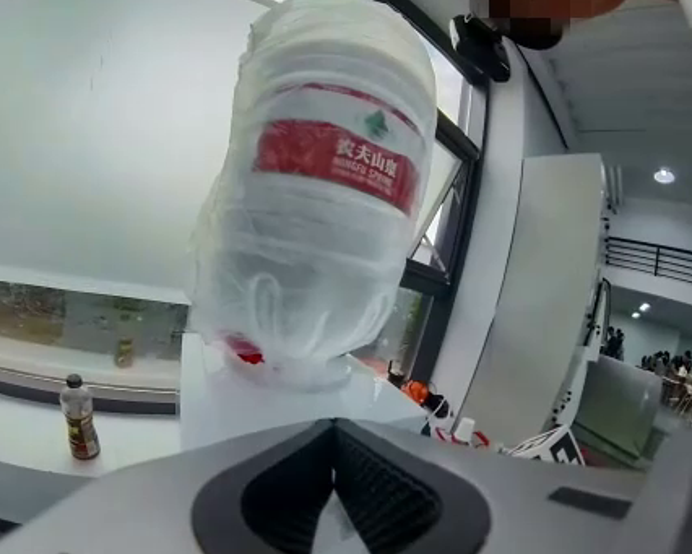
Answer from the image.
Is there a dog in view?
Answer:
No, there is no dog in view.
What's the depth of the bottle at (320, 197) in this frame? Answer in millimetres. Roughly is fine.
Answer:
211 mm
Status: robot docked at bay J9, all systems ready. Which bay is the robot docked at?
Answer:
The robot is docked at bay J9.
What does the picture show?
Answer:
A large upside-down water jug with a red and white label stands on a white base near a window, with a small drink bottle to its left and a gripper in the foreground.
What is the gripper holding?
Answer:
Nothing that can be clearly seen.
